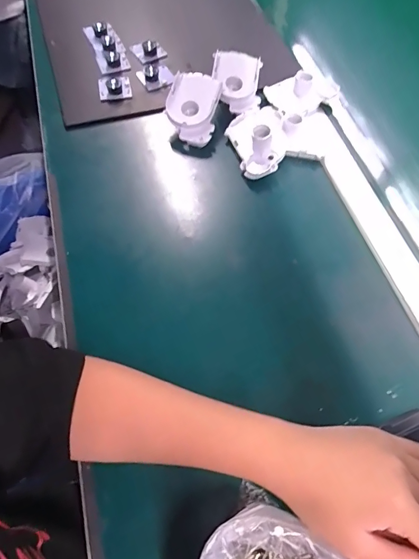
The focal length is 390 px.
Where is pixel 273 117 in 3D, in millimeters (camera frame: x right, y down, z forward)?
(87, -219, 518)

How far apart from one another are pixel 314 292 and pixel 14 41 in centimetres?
89.9

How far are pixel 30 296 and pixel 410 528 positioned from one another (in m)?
0.654

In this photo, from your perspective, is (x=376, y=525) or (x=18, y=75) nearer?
(x=376, y=525)

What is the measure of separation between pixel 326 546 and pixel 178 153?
1.540 feet

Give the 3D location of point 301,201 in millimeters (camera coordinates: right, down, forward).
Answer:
(115, -98, 475)

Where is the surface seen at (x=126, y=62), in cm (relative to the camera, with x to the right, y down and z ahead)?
(-12.3, -32.3, 58.0)

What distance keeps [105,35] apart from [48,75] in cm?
10.8

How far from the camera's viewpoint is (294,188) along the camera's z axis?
47.9 cm

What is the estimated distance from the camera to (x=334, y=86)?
1.765ft

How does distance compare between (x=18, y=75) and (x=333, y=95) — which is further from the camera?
(x=18, y=75)

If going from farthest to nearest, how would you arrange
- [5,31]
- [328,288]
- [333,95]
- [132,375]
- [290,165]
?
[5,31] > [333,95] > [290,165] > [328,288] > [132,375]

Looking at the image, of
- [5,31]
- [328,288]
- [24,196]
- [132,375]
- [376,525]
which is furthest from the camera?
[5,31]

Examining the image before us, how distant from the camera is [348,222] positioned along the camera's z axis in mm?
471

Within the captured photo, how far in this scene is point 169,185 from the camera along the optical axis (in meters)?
0.488

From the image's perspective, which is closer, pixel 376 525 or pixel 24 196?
pixel 376 525

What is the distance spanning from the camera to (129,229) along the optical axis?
463 mm

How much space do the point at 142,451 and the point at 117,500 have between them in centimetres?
5.5

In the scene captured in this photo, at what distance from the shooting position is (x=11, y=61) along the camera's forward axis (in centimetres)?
91.1

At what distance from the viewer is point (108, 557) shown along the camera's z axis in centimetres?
30.5

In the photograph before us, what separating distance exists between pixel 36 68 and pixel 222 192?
0.348 metres

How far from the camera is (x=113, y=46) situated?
58.0cm

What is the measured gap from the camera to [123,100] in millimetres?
549
